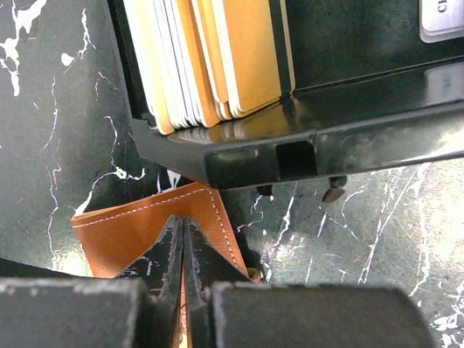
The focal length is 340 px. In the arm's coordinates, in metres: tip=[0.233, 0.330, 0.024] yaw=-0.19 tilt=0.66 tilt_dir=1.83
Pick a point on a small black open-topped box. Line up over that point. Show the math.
Small black open-topped box: at (356, 12)
Where the gripper would land: (194, 215)
Error right in the image ≈ 0.061 m
Error up in the image ≈ 0.084 m
Image right, in the arm's axes = (cos(yaw), sin(yaw)) = (cos(-0.19), sin(-0.19)) = (0.982, -0.189)
Image up, in the arm's axes = (-sin(yaw), cos(yaw)) = (0.189, 0.982)
Move = error right · image right + error up · image up = 0.061 · (0.982, -0.189) + 0.084 · (0.189, 0.982) = (0.076, 0.071) m
Target = tip + move = (0.233, 0.330) + (0.076, 0.071) = (0.309, 0.401) m
Distance to move = √(0.076² + 0.071²) = 0.104 m
Already lined up (within 0.02 m)? 0.104 ≥ 0.02, so no
